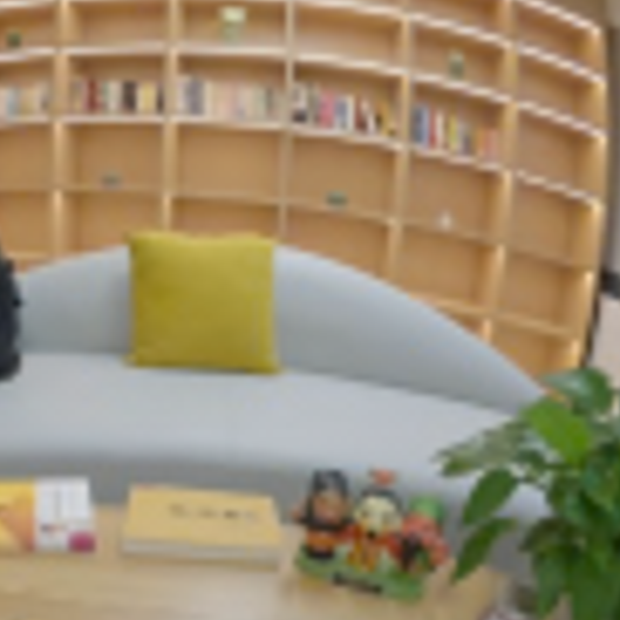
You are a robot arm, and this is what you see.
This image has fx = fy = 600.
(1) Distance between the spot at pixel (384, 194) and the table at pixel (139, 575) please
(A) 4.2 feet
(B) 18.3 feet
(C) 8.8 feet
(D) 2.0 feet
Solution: (C) 8.8 feet
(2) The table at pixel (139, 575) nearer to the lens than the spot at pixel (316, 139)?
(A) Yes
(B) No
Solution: (A) Yes
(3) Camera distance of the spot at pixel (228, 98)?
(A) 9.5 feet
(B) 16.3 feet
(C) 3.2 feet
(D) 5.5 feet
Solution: (A) 9.5 feet
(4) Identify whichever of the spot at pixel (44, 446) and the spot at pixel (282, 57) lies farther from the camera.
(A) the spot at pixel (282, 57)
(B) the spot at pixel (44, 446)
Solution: (A) the spot at pixel (282, 57)
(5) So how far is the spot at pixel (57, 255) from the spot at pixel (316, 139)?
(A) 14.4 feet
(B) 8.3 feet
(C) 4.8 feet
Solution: (C) 4.8 feet
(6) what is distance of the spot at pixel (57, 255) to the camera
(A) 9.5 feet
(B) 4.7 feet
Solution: (A) 9.5 feet
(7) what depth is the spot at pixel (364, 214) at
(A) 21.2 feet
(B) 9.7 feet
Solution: (B) 9.7 feet
